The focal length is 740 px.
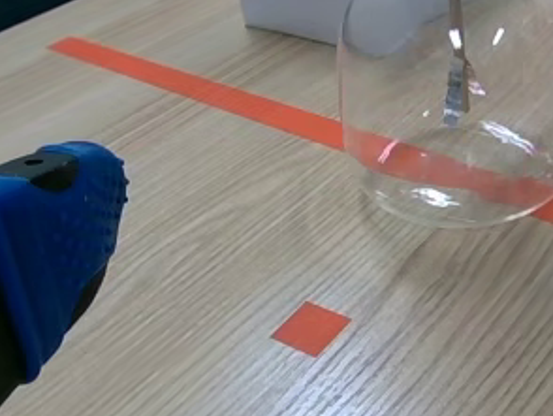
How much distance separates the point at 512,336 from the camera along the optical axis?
0.23 m

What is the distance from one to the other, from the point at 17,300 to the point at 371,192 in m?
0.20

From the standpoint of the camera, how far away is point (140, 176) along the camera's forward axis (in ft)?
1.14

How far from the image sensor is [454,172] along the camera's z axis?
246 mm

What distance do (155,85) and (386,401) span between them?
10.37 inches

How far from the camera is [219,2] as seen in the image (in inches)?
20.39

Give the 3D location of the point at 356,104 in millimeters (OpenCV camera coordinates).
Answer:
(28, -37, 259)

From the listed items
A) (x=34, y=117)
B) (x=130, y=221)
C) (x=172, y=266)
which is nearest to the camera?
(x=172, y=266)

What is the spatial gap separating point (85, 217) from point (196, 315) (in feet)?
0.55

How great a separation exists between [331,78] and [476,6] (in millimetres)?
174

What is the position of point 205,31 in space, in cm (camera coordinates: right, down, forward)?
(-4.5, -11.4, 47.9)

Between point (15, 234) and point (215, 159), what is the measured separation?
26.0 cm

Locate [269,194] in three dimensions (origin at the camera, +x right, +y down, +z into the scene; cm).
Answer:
(-0.2, -0.6, 31.8)

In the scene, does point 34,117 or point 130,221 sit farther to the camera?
point 34,117

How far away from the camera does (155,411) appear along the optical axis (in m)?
0.23

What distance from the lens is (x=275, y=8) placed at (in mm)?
444

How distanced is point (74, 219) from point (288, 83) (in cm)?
30.7

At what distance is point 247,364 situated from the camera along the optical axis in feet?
0.80

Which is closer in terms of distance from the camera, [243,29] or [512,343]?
[512,343]

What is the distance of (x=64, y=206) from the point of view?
99 mm

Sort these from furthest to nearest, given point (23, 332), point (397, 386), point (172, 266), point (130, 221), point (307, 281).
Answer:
point (130, 221), point (172, 266), point (307, 281), point (397, 386), point (23, 332)

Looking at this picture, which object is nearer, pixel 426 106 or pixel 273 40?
pixel 426 106

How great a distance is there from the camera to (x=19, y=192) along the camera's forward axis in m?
0.09
